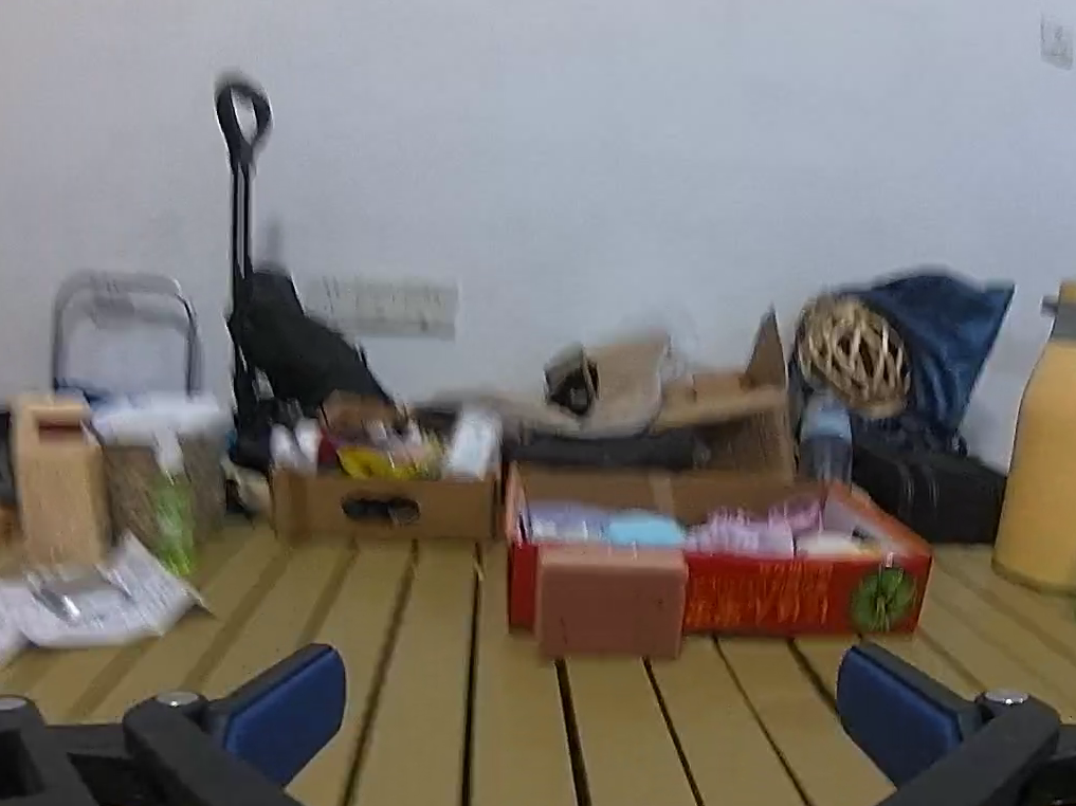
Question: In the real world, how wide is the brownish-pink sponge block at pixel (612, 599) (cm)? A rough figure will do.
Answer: Probably around 10 cm.

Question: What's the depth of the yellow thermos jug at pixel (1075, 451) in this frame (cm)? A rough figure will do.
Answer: 66 cm, roughly.

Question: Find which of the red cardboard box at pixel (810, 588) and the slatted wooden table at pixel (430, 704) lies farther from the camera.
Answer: It's the red cardboard box.

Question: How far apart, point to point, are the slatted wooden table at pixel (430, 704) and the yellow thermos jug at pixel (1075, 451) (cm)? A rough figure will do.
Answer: It's about 62 cm.

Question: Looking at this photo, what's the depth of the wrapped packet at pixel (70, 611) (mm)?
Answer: Around 483 mm.

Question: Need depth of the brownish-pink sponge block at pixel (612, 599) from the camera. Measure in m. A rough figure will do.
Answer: About 0.51 m from the camera.

